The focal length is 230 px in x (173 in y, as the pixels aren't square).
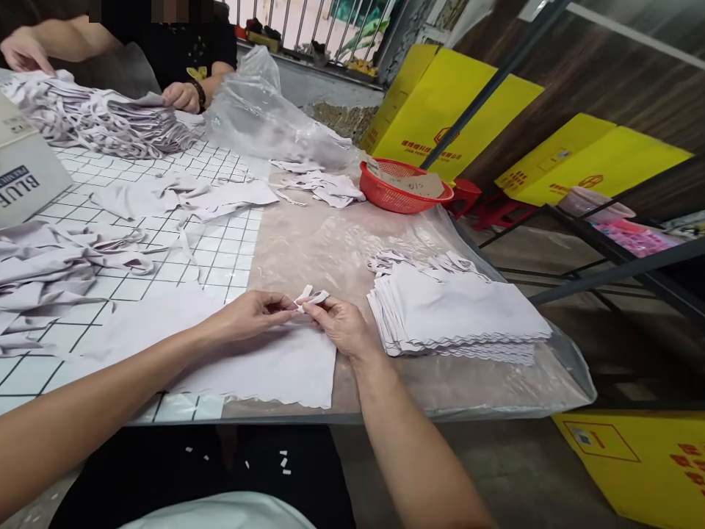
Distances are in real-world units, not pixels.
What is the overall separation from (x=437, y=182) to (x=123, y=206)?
2.874ft

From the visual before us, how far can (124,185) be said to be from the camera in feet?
1.341

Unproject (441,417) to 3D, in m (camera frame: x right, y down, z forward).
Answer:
(0.120, 0.290, 0.360)

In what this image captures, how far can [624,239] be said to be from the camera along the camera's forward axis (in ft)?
4.372

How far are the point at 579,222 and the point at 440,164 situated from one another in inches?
34.22

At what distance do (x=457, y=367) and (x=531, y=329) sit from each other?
0.163 metres

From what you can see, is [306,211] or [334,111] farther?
[334,111]

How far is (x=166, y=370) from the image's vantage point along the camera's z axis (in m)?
0.206

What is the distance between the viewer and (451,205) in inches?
94.85

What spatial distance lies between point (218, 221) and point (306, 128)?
1.475 ft

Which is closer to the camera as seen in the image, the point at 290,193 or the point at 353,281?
the point at 353,281

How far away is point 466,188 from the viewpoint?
2272 mm

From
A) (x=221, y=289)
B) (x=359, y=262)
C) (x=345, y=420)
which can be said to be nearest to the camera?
(x=345, y=420)

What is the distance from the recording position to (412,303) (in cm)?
39.8

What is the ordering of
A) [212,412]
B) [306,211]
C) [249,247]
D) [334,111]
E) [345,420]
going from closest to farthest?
1. [212,412]
2. [345,420]
3. [249,247]
4. [306,211]
5. [334,111]

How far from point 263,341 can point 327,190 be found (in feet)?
1.820

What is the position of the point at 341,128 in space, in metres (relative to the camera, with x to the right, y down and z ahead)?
(-0.100, -1.329, 1.747)

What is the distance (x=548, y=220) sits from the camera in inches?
67.94

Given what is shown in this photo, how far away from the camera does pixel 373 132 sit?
1633 millimetres

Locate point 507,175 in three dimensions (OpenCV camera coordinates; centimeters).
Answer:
(129.1, -101.0, 230.3)

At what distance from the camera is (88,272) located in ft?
0.892

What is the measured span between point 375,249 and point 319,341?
12.48 inches

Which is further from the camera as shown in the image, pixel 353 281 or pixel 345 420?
pixel 353 281
